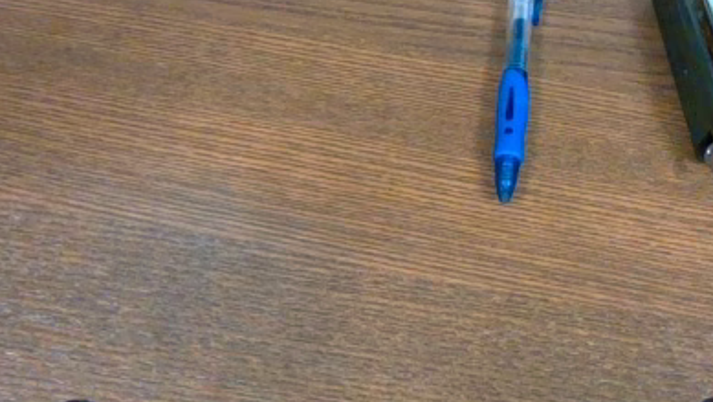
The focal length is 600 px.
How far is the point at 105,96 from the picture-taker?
0.240 metres

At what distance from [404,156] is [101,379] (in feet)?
0.408

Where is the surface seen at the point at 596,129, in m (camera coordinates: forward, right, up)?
(0.227, 0.094, 0.028)

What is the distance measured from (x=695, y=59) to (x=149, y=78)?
21.5 centimetres

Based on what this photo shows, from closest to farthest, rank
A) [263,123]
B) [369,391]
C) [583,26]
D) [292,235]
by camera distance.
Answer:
[369,391]
[292,235]
[263,123]
[583,26]

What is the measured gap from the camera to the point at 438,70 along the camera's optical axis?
24.3 centimetres

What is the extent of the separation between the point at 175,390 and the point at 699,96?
0.700ft

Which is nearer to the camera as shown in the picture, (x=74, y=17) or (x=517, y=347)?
(x=517, y=347)

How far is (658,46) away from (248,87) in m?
0.174

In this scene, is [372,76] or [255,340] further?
[372,76]

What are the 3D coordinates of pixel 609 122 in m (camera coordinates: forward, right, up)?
(0.229, 0.100, 0.031)

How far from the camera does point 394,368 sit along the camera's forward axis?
185mm

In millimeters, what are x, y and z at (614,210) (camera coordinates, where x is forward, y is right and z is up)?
(210, 94, -3)

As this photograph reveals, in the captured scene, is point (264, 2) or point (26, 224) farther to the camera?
point (264, 2)

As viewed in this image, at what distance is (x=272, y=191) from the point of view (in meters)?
0.217

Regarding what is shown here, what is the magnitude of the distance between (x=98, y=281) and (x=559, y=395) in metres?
0.154

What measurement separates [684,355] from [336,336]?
0.372 ft

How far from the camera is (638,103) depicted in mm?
232

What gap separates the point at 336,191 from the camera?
217 millimetres

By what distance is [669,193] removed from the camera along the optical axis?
0.696 feet

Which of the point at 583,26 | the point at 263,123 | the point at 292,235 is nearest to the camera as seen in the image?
the point at 292,235

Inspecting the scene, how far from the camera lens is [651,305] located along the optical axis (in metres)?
0.192

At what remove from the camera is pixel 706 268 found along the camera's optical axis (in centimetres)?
19.8
